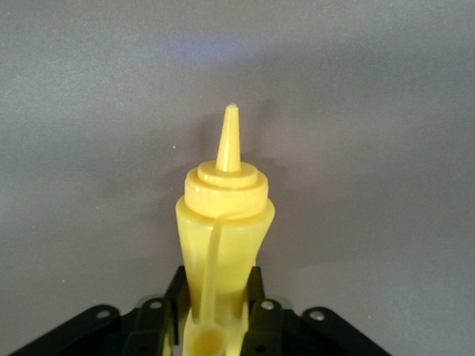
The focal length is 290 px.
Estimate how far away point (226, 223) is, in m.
0.12
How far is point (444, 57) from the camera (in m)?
0.14
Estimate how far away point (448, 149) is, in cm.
15.4
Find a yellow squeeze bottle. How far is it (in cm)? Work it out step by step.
Position in the image: (225, 209)
Endpoints: (179, 232), (268, 228)
Size in the image = √((268 − 179)² + (232 − 228)²) = 89 px
Real size ≈ 4.0 cm
Distance = focal length × real size ÷ size in the image = 290 × 4.0 ÷ 89 = 13.0 cm
